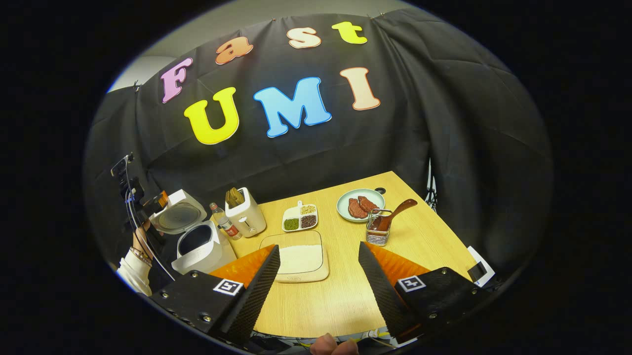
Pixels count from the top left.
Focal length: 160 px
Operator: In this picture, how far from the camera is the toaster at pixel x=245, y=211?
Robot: About 0.558 m
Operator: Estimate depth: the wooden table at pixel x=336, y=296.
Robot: About 0.331 m
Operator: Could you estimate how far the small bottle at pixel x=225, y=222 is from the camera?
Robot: About 0.556 m
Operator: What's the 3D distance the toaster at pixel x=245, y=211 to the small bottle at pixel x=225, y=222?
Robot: About 0.116 m
